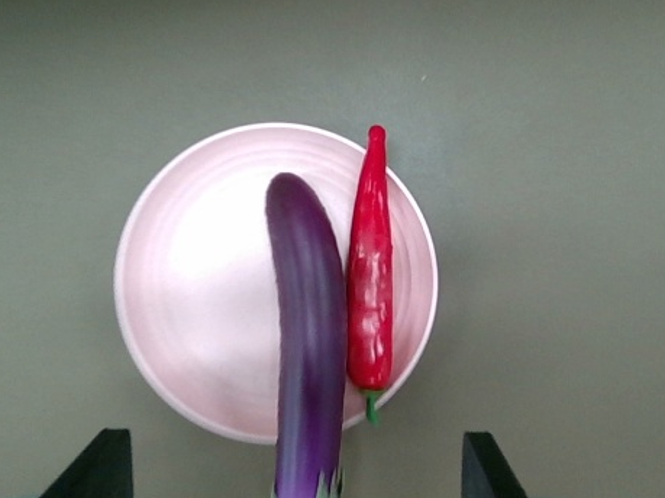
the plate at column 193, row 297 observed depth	36.7 cm
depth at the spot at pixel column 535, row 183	37.8 cm
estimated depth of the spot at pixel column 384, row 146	34.3 cm
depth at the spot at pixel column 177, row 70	37.0 cm
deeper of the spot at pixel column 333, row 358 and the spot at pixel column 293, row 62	The spot at pixel column 293, row 62
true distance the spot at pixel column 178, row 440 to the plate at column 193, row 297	9.8 cm
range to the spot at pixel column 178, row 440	37.8 cm
